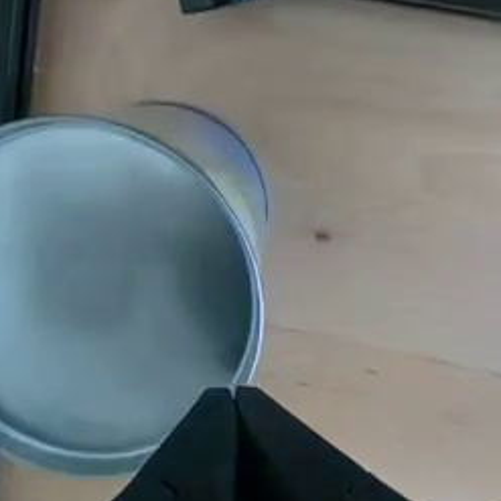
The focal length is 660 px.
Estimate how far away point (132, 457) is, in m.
0.126
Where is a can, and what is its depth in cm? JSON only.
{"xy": [82, 280], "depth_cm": 12.6}
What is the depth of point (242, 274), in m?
0.122
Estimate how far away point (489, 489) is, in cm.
22.0
